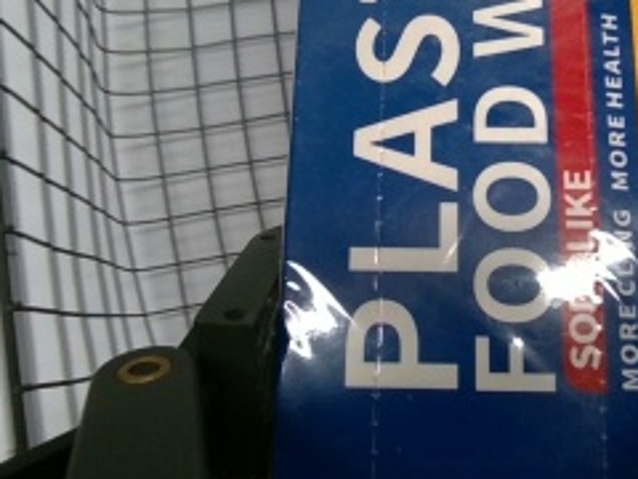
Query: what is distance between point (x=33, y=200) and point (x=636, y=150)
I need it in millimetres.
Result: Roughly 172 millimetres.
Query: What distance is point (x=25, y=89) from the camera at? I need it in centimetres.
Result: Roughly 19.3 centimetres.
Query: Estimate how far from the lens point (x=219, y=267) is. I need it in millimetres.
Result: Roughly 175 millimetres.
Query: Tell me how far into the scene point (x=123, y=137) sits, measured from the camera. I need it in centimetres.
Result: Roughly 18.4 centimetres.
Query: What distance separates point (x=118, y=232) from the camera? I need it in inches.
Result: Roughly 7.2 inches.
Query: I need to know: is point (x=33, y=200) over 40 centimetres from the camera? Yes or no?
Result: No.
